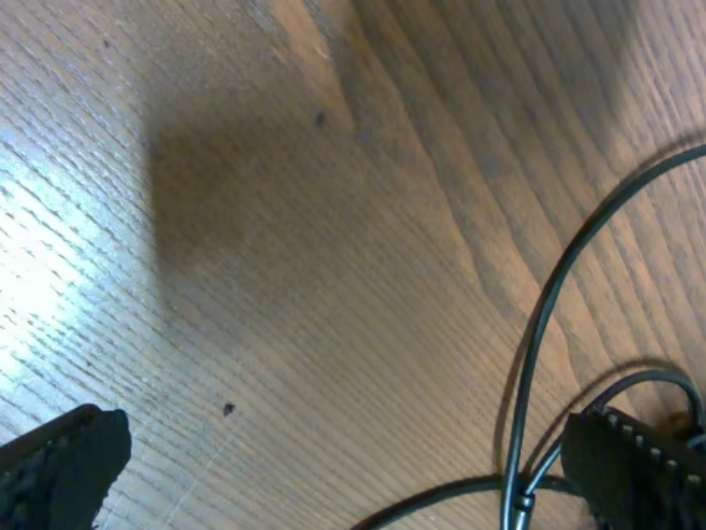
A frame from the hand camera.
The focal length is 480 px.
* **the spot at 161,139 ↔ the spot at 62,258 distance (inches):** 1.8
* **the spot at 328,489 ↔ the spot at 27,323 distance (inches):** 4.9
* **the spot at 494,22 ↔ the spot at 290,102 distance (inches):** 2.9
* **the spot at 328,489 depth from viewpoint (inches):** 7.5
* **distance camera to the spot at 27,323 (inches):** 5.5
